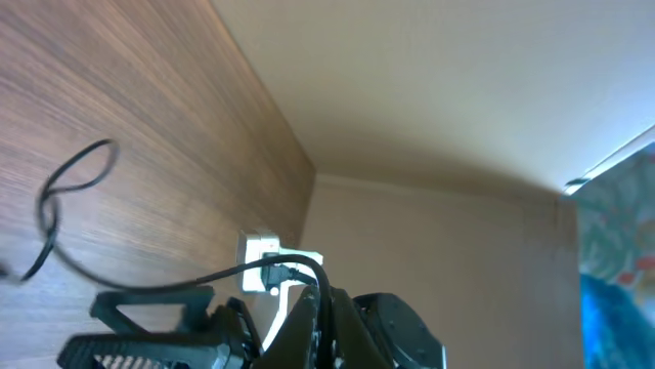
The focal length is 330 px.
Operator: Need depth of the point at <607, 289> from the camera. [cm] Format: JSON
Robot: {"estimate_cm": 203.9}
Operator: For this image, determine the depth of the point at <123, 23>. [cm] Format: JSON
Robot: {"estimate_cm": 38.1}
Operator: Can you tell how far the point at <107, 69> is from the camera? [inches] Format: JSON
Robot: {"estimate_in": 14.6}
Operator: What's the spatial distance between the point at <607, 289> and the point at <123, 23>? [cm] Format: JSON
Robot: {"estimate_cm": 270.9}
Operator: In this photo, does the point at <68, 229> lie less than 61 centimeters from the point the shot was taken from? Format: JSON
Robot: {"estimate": true}
